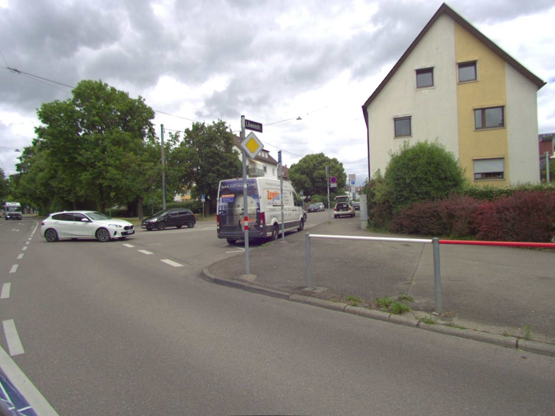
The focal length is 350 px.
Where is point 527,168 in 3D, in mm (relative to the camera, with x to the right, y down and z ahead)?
(13351, -2071, 18826)

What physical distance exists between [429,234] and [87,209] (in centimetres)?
5701

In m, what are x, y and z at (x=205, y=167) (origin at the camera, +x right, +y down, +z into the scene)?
(-8.29, -4.53, 39.50)

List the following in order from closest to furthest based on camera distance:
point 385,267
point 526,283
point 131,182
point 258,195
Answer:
point 526,283 → point 385,267 → point 258,195 → point 131,182

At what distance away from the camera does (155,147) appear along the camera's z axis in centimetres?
3426

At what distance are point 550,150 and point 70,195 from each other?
5567 centimetres

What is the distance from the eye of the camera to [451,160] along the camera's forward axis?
43.9ft

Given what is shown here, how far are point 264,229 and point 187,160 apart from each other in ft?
94.3

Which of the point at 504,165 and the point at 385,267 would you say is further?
the point at 504,165

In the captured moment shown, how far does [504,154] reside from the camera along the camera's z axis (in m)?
19.1

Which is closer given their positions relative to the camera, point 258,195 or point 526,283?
point 526,283

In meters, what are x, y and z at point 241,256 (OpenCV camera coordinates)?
(-1.20, 1.57, 11.44)

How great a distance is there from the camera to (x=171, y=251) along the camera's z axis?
44.7ft

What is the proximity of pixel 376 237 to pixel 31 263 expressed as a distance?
40.6 feet

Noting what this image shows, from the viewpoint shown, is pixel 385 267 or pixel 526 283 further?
pixel 385 267

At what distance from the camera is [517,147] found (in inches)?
746

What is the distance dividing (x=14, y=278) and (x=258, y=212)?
7.21 meters

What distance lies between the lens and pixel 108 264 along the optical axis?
10.7m

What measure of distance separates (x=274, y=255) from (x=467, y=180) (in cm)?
864

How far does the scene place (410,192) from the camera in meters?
13.5

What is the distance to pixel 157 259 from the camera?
1132 centimetres

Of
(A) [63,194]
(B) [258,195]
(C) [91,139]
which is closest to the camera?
(B) [258,195]

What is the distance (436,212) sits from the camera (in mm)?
12381
